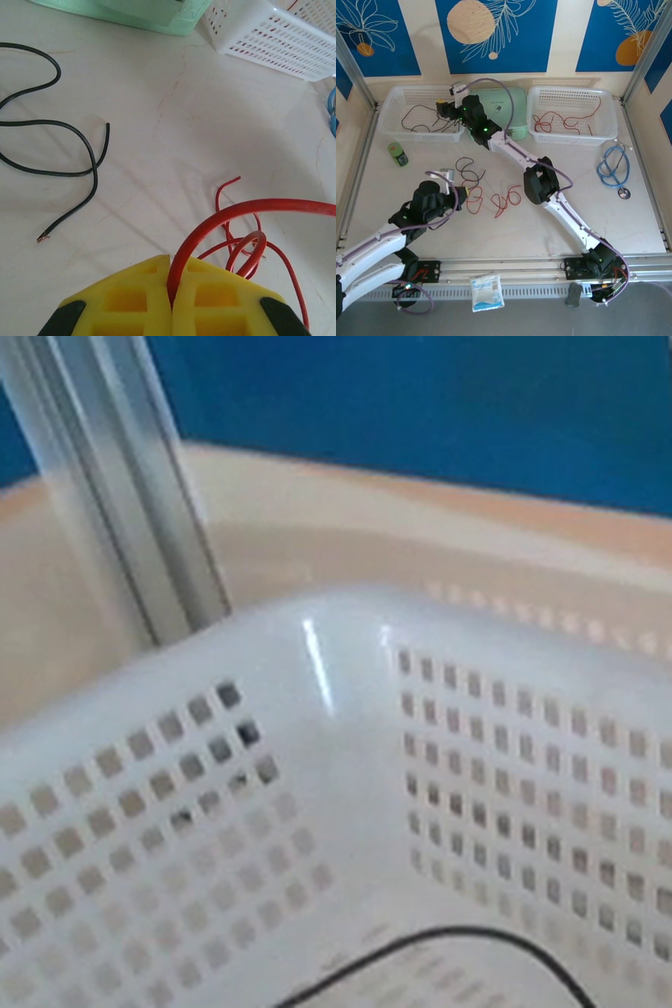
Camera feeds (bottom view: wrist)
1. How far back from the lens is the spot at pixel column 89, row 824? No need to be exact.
37 cm
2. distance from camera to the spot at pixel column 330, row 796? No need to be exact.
40 cm
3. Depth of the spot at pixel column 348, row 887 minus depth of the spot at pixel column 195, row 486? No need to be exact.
-11 cm
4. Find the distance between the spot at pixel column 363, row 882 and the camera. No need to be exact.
40 cm
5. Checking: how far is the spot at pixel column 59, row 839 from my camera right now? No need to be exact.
36 cm
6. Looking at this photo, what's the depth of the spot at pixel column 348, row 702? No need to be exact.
39 cm
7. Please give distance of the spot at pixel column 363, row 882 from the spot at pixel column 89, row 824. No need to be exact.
9 cm
